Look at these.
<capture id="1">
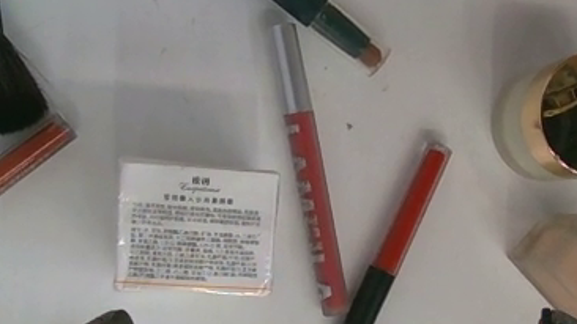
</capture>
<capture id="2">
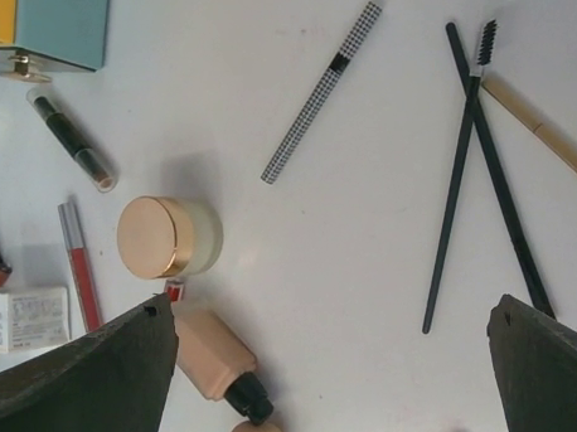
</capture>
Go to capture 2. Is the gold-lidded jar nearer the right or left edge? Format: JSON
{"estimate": "left"}

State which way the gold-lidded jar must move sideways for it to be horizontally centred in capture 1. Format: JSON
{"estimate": "left"}

